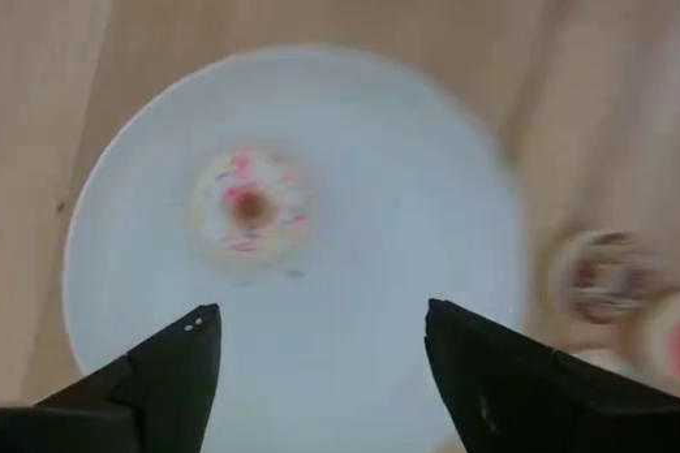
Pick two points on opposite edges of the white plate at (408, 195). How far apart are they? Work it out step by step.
Actual span ≈ 21.4 cm
Edge pixels: (64, 257), (521, 257)
Apparent span = 521 − 64 = 457 px
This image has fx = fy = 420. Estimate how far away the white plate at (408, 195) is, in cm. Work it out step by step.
Depth = focal length × actual span ÷ apparent span = 420 × 21.4 ÷ 457 = 19.7 cm
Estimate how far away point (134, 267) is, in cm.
18.2
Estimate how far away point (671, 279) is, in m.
0.232
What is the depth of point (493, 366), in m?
0.076
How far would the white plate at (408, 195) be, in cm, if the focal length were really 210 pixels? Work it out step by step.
Depth = focal length × actual span ÷ apparent span = 210 × 21.4 ÷ 457 = 9.8 cm
